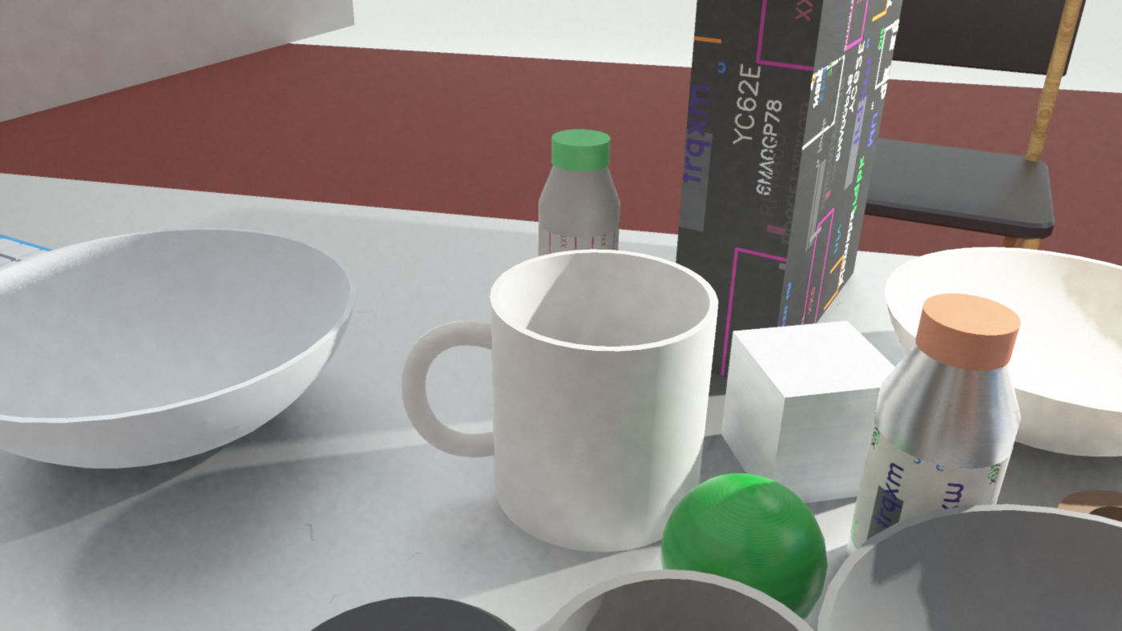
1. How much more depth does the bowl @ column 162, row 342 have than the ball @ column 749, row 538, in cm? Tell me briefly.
Looks like 19.3 cm.
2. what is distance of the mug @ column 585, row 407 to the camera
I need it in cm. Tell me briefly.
33.0 cm, roughly.
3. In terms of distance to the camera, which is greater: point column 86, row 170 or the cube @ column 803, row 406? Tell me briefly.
It's point column 86, row 170.
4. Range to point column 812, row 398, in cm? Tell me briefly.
Around 36.3 cm.
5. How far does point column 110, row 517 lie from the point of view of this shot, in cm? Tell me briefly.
Around 37.4 cm.
